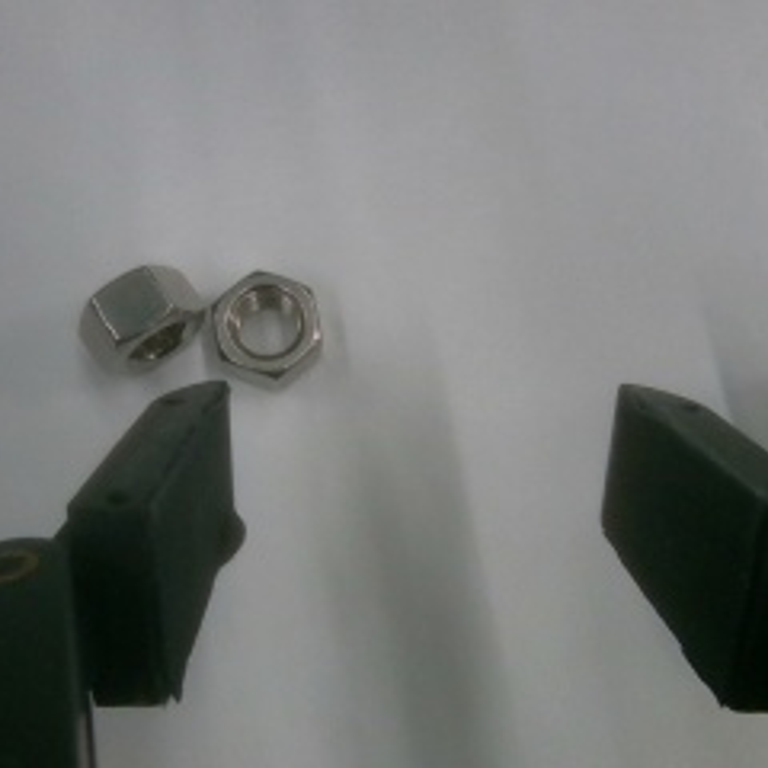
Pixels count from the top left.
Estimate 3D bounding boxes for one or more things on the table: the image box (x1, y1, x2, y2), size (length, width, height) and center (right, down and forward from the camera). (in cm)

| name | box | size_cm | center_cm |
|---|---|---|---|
| silver hex nut | [80, 266, 205, 371] | [2.2, 1.3, 2.0] | [-4.7, -1.2, 13.5] |

